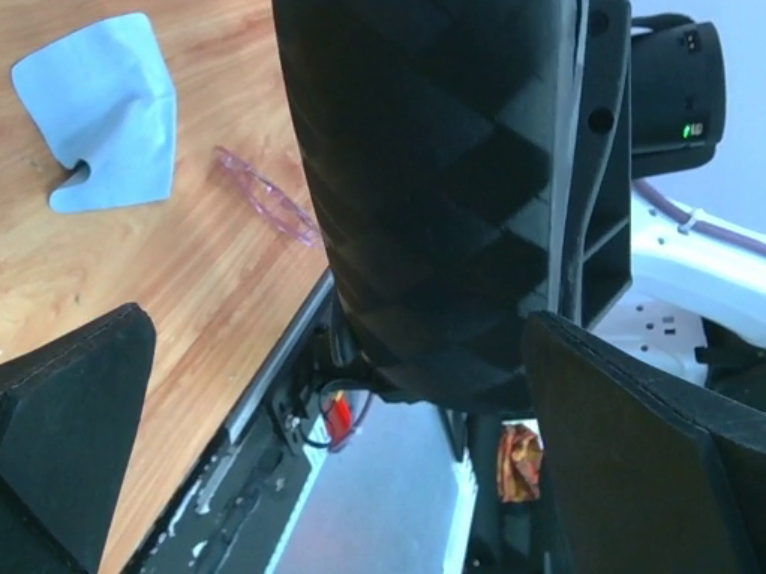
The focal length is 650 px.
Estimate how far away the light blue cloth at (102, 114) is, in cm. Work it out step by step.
Physical span ≈ 11.5 cm
Edge pixels: (77, 31), (130, 205)
Span in the image = √((130 − 77)² + (205 − 31)²) = 182 px
Depth = focal length × physical span / span in the image = 650 × 11.5 / 182 = 41.1 cm
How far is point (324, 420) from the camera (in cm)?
64.1
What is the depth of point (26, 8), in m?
0.374
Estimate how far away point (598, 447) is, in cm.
9.9
